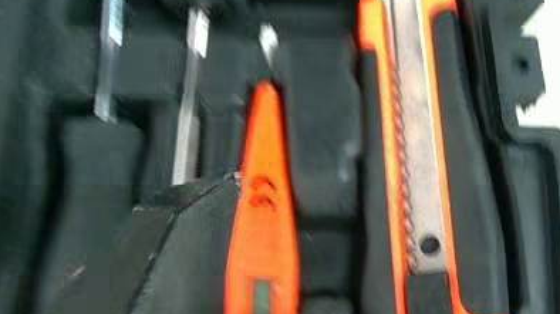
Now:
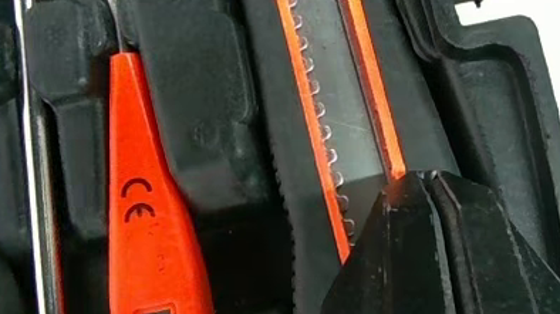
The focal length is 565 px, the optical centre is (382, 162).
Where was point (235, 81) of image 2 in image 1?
[352, 126]
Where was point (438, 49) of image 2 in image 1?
[497, 136]
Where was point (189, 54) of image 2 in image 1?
[322, 99]
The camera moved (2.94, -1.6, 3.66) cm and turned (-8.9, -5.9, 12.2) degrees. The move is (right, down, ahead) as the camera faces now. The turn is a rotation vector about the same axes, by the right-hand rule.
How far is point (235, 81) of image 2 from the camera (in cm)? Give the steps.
Same point in image 1: (352, 126)
Lens distortion: small
Without the rotation = (352, 126) rotated by (8.9, 5.9, -12.2) degrees = (393, 38)
Disparity in x = 393 - 235 = 158 px
Pixels from centre = 393 - 382 = 11 px
Depth = (focal length × move right - pixels from centre × move ahead) / disparity = (565 × 2.94 - 11 × 3.66) / 158 = (1661.1 - 40.26) / 158 = 1620.84 / 158 = 10.3 cm
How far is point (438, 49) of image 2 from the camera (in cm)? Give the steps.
Same point in image 1: (497, 136)
Lens distortion: small
Without the rotation = (497, 136) rotated by (8.9, 5.9, -12.2) degrees = (544, 14)
Disparity in x = 544 - 438 = 106 px
Pixels from centre = 544 - 382 = 162 px
Depth = (focal length × move right - pixels from centre × move ahead) / disparity = (565 × 2.94 - 162 × 3.66) / 106 = (1661.1 - 592.92) / 106 = 1068.18 / 106 = 10.1 cm
